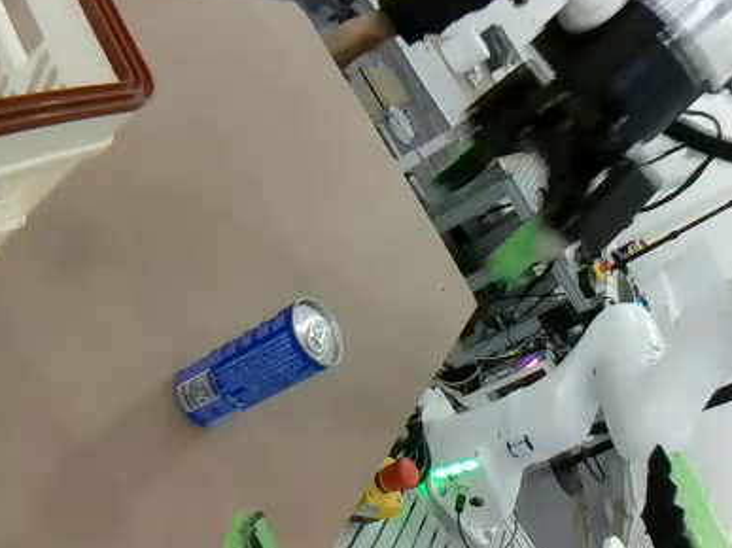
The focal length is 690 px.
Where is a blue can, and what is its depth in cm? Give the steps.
Pixel: (258, 361)
Edge pixels: (240, 336), (275, 394)
Span in pixels = √((275 − 240)² + (394 − 336)²) = 68 px
True span ≈ 4.9 cm
Distance = focal length × true span / span in pixels = 690 × 4.9 / 68 = 49.7 cm
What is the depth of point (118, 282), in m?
0.503
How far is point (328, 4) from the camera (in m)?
3.317
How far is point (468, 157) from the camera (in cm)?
44.3
